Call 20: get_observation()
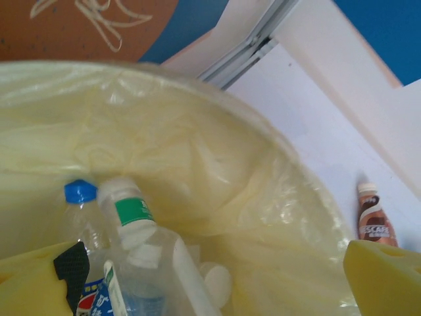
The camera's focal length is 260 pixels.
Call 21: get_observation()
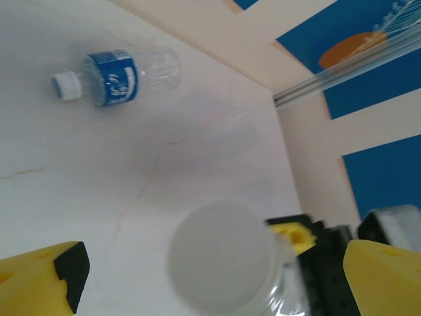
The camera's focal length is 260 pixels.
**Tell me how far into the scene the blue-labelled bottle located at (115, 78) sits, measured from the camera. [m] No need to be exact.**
approximately 0.30 metres

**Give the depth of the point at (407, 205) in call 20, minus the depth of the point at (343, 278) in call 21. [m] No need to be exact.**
0.40 metres

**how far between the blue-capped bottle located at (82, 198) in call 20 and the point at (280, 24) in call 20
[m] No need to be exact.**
approximately 0.53 metres

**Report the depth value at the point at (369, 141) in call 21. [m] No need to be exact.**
approximately 0.69 metres

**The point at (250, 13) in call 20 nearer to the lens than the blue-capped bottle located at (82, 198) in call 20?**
no

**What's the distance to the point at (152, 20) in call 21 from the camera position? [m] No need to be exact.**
approximately 0.47 metres

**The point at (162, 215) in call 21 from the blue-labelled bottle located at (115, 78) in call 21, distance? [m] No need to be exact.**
approximately 0.19 metres

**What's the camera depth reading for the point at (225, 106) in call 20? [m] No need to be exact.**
approximately 0.13 metres

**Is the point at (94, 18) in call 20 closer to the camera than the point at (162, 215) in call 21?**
yes

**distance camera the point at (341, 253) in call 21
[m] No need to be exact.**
approximately 0.20 metres

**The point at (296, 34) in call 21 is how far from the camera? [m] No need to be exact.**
approximately 0.57 metres

